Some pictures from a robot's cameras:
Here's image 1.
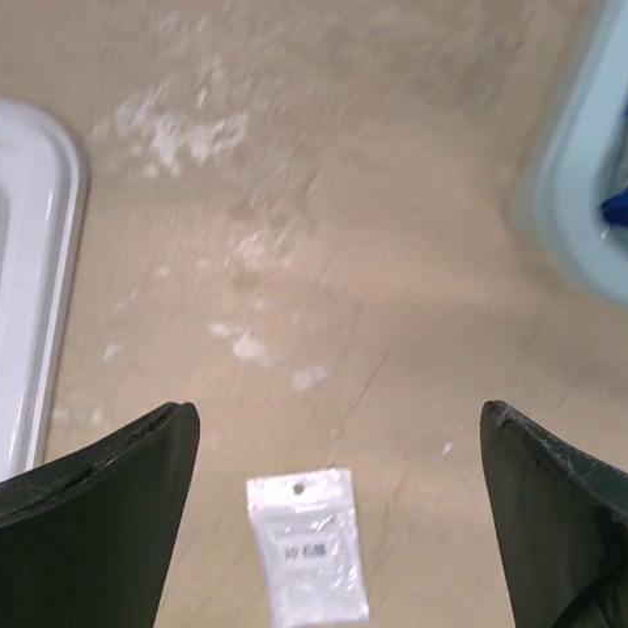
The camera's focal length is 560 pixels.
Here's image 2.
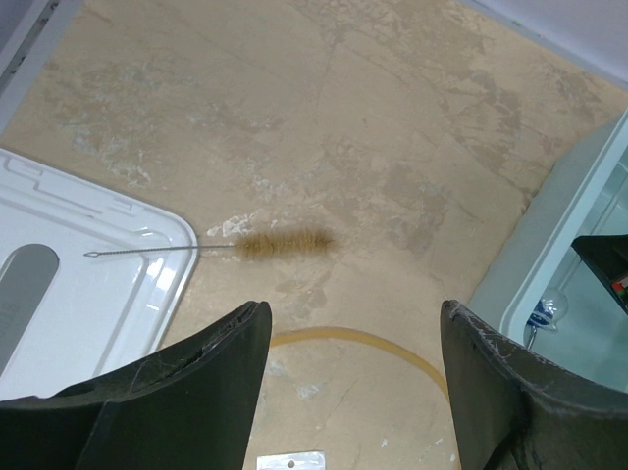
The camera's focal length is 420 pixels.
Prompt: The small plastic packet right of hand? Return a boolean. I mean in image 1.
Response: False

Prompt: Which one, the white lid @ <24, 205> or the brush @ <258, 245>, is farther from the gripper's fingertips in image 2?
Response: The white lid

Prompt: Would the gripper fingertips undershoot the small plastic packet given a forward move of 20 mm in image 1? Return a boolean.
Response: True

